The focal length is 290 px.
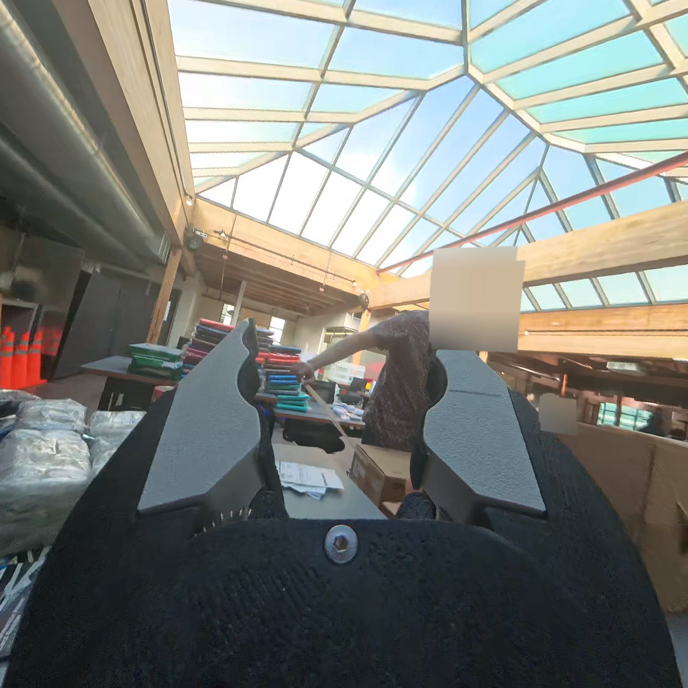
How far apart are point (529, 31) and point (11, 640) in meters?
5.969

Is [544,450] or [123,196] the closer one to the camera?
[544,450]

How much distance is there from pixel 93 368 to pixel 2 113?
7.987ft

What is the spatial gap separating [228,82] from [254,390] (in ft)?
18.045

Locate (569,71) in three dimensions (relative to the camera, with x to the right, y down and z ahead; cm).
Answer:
(308.5, -372.3, 394.8)

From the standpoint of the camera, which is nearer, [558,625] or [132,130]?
[558,625]

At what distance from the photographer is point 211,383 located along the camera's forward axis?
9.1 centimetres

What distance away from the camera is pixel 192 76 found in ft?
12.263

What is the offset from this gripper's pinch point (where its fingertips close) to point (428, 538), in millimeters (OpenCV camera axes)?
(15, 48, -102)

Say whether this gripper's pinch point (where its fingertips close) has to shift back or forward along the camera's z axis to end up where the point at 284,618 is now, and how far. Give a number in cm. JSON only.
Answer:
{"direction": "back", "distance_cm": 11.1}

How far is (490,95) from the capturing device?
16.249ft

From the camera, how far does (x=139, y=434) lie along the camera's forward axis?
7.5 centimetres

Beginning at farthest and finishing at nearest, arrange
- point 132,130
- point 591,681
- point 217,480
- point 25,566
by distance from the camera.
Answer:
point 132,130 > point 25,566 > point 217,480 > point 591,681

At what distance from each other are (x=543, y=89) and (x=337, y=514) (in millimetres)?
6620

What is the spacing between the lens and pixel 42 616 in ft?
0.149

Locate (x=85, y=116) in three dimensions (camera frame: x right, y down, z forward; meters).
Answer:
(-2.329, -2.054, 2.604)

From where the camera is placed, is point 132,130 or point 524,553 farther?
point 132,130

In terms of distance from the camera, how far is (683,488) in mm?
908

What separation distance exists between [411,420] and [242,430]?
4.646 feet

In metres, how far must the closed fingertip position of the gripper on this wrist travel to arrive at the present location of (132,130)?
3.764

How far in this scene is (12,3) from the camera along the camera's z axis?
5.238ft

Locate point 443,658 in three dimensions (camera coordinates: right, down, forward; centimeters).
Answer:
(1.3, 4.2, 3.9)

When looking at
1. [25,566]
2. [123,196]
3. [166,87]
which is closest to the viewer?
[25,566]

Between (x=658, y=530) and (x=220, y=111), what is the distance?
6088mm

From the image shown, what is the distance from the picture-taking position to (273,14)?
3.194m

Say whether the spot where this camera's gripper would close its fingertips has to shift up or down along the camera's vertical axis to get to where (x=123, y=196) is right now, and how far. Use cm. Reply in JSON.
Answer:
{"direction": "up", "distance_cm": 183.2}

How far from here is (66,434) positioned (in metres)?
0.485
